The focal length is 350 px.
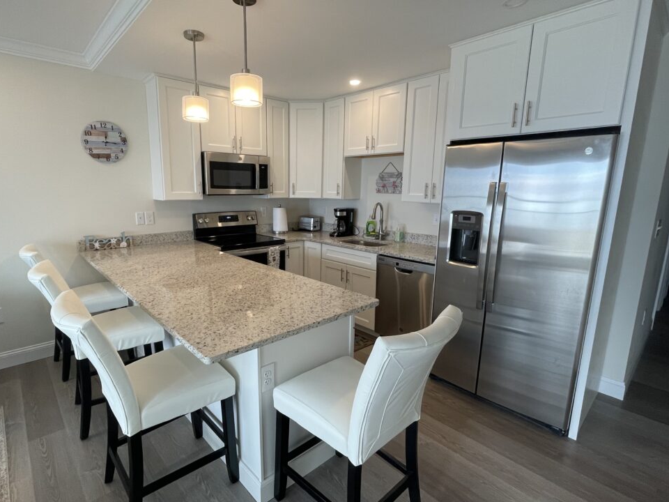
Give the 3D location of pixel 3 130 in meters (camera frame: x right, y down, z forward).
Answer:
(-2.49, -0.90, 2.43)

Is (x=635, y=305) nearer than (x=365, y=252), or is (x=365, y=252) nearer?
(x=635, y=305)

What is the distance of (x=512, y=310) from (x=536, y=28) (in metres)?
1.68

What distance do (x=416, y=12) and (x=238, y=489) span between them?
2.69 metres

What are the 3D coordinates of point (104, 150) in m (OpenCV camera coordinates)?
(-2.02, -0.88, 2.89)

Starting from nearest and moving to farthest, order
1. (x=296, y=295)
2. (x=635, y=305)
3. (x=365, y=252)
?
(x=296, y=295), (x=635, y=305), (x=365, y=252)

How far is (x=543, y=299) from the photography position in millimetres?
2155

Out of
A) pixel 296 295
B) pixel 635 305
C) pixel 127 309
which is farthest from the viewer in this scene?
pixel 635 305

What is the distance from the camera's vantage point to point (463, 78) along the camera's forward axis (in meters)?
2.42

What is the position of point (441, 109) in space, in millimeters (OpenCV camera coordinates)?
(876, -1180, 2950)

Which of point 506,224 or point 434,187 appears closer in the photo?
point 506,224

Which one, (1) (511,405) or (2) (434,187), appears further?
(2) (434,187)

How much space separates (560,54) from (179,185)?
299cm

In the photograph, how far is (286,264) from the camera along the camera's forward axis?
3757 millimetres

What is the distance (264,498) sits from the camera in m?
1.60

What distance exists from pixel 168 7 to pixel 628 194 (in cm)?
292

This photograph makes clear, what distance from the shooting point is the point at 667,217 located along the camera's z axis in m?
3.22

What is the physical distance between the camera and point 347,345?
182cm

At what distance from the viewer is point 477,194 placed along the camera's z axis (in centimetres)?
233

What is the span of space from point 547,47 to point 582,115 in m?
0.45

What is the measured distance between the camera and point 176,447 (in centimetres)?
195

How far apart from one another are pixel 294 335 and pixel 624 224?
2.23 m

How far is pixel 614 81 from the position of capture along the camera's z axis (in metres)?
1.90
